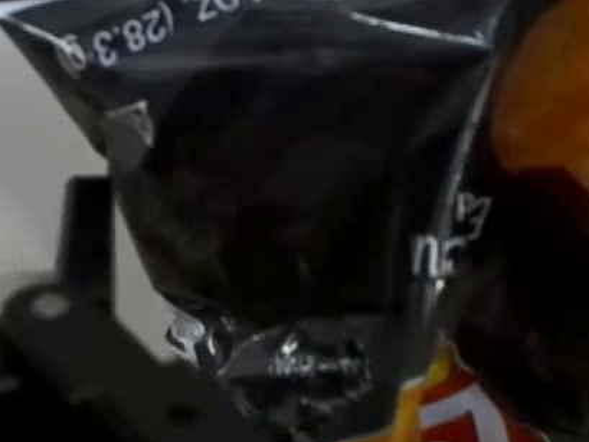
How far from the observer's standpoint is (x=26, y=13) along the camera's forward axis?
15.1 cm

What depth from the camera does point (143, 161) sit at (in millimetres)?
159

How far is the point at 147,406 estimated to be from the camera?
96 millimetres

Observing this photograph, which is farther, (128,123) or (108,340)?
(128,123)

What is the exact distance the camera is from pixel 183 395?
99mm

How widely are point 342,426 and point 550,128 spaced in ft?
0.19

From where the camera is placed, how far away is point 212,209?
0.538 feet

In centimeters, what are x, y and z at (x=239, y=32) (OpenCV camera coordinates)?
(-0.8, -2.7, 15.1)

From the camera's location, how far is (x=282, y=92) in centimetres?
15.2

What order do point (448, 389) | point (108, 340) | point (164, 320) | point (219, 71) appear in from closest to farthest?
1. point (108, 340)
2. point (219, 71)
3. point (448, 389)
4. point (164, 320)

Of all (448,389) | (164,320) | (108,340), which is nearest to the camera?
(108,340)

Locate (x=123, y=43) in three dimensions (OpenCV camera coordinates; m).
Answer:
(-0.025, -0.026, 0.150)

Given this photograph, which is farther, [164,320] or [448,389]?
[164,320]

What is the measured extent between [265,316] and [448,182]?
4.2 centimetres

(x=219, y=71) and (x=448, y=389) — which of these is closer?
(x=219, y=71)

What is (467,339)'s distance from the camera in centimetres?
17.3

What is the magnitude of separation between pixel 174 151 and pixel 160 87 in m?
0.01

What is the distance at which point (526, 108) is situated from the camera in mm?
166

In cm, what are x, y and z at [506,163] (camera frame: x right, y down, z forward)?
(3.2, -0.9, 16.8)

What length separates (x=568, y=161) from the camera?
0.17 meters

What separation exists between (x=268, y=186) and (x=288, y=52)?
0.071 ft

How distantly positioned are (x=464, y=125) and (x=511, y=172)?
0.063 feet

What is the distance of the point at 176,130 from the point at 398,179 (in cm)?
3.3
